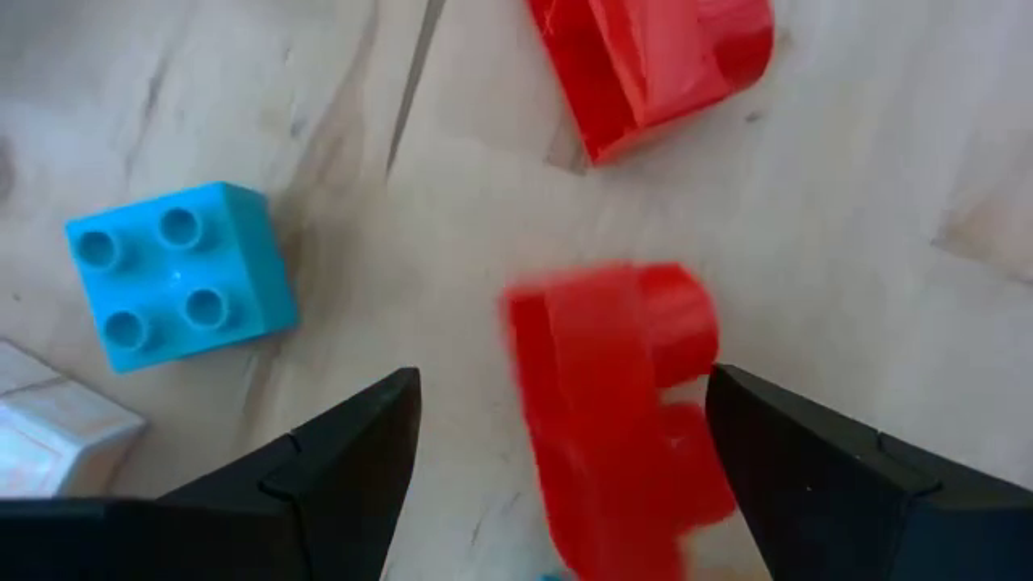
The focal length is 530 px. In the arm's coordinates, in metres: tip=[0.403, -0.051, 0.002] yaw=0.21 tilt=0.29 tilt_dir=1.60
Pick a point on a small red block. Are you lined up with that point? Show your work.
Small red block: at (622, 402)
Going straight down, the gripper lands at: (569, 386)
Offset right in the image ≈ 0.007 m
Offset up in the image ≈ 0.000 m
Image right, in the arm's axes = (cos(yaw), sin(yaw)) = (cos(0.21), sin(0.21)) = (0.978, 0.208)
Image up, in the arm's axes = (-sin(yaw), cos(yaw)) = (-0.208, 0.978)
Move = offset right × image right + offset up × image up = 0.007 × (0.978, 0.208) + 0.000 × (-0.208, 0.978) = (0.007, 0.001) m
Goal = tip + move = (0.403, -0.051) + (0.007, 0.001) = (0.410, -0.050) m
Distance to move = √(0.007² + 0.001²) = 0.007 m
Lined up (within 0.02 m)? 0.007 < 0.02, so yes
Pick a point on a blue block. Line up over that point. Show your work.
Blue block: at (178, 276)
Going straight down, the gripper lands at: (569, 386)
Offset right in the image ≈ -0.078 m
Offset up in the image ≈ 0.023 m
Image right, in the arm's axes = (cos(yaw), sin(yaw)) = (cos(0.21), sin(0.21)) = (0.978, 0.208)
Image up, in the arm's axes = (-sin(yaw), cos(yaw)) = (-0.208, 0.978)
Move = offset right × image right + offset up × image up = -0.078 × (0.978, 0.208) + 0.023 × (-0.208, 0.978) = (-0.081, 0.006) m
Goal = tip + move = (0.403, -0.051) + (-0.081, 0.006) = (0.322, -0.045) m
Distance to move = √((-0.081)² + 0.006²) = 0.081 m
Already lined up (within 0.02 m)? 0.081 ≥ 0.02, so no
